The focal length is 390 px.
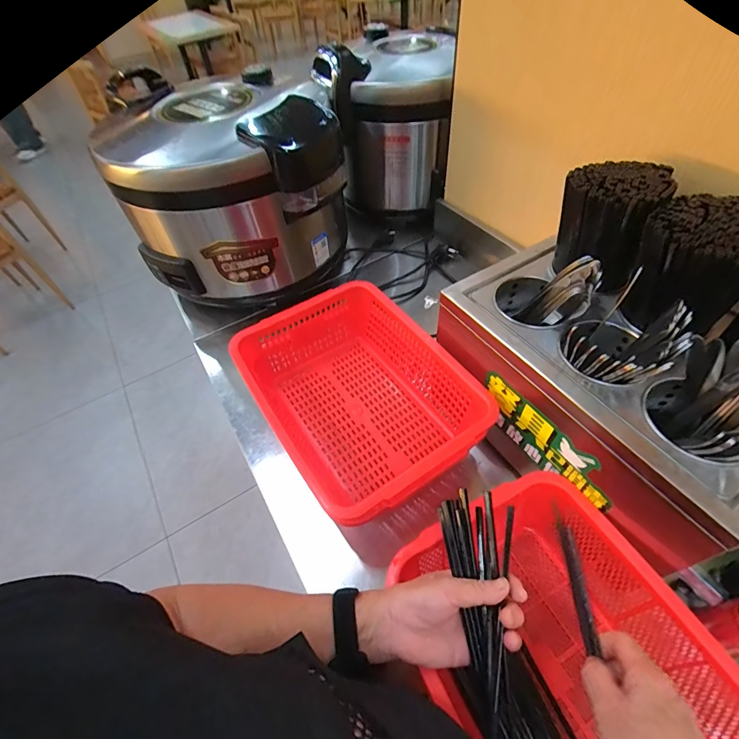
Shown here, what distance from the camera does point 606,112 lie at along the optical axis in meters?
0.555

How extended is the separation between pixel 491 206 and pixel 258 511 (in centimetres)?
118.0

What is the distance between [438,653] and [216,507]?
133.5 centimetres

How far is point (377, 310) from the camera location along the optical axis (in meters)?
0.669

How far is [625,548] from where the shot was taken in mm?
442

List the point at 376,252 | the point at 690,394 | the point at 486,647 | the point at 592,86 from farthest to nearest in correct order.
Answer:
the point at 376,252
the point at 592,86
the point at 690,394
the point at 486,647

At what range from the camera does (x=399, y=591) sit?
373 millimetres

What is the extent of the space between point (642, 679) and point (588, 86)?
701mm

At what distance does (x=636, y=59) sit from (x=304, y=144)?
0.480 m

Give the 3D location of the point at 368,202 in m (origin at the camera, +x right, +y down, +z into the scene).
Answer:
(-0.004, -0.427, 0.996)

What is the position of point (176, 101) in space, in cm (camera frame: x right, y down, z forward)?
(-39.7, -55.3, 80.1)

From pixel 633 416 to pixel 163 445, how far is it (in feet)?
5.705

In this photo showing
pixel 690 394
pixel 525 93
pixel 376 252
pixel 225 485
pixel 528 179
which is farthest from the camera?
pixel 225 485

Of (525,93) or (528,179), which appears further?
(528,179)

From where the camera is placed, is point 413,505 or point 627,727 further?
point 413,505

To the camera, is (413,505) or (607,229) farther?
(413,505)

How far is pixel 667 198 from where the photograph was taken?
43.5 centimetres

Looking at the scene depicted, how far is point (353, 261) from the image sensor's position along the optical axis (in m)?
0.963

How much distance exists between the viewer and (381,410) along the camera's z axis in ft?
2.093

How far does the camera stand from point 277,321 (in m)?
0.635

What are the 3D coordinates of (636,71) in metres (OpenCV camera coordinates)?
(0.346, -0.387, 0.505)

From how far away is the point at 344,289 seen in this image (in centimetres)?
67.2

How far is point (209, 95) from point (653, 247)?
85.5 cm
